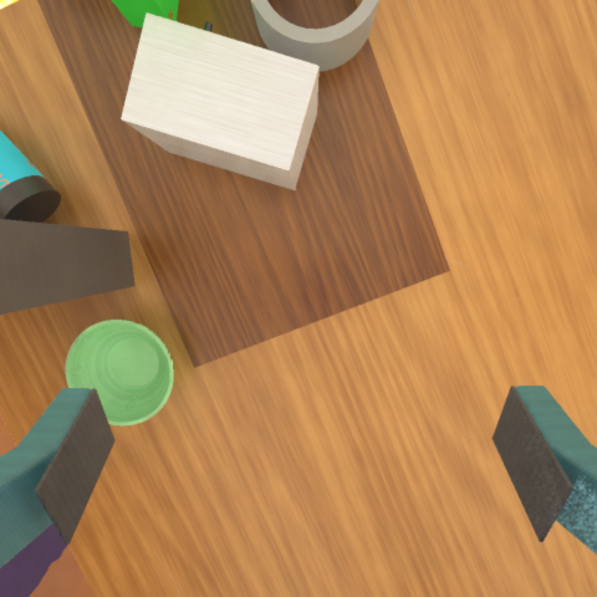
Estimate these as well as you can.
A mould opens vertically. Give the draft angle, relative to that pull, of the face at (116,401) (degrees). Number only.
37
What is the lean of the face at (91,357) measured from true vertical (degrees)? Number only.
37
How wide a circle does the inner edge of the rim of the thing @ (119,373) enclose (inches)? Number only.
3.2
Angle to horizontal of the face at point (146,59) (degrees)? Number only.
0
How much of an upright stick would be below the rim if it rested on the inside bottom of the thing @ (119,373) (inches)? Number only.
1.2
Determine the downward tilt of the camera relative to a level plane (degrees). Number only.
83
